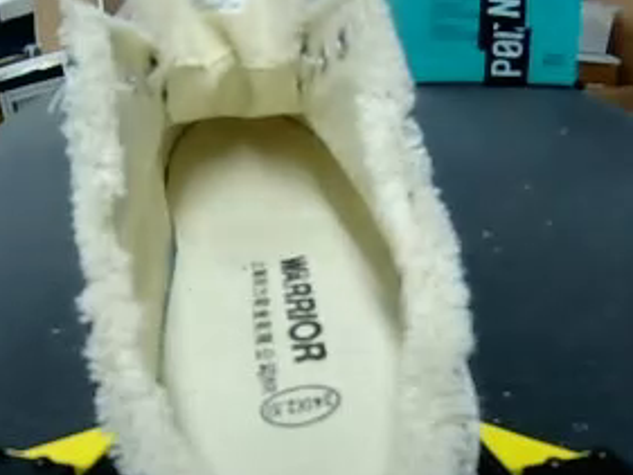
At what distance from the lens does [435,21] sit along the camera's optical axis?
0.432 metres

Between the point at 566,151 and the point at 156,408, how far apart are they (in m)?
0.316

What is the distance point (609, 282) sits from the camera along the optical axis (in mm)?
166

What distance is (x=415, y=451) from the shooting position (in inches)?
2.66

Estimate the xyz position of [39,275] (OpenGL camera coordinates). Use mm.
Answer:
(-124, -17, -185)

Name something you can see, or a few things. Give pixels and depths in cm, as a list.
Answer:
- insole (269, 316): 11.8 cm

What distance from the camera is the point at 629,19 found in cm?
181.6

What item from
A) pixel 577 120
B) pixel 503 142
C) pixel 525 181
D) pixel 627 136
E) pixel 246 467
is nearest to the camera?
pixel 246 467

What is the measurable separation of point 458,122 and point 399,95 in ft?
0.882

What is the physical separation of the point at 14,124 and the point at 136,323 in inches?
20.60

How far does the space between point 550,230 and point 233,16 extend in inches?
6.50

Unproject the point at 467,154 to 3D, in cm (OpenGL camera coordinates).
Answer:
(9.7, 5.3, -28.9)

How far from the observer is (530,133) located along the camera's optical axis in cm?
32.9

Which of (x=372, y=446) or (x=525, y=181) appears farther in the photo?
(x=525, y=181)

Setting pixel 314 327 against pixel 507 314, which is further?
pixel 507 314

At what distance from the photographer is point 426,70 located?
459mm

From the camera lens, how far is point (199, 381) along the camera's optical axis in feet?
0.330

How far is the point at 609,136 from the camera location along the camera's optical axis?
0.334 meters
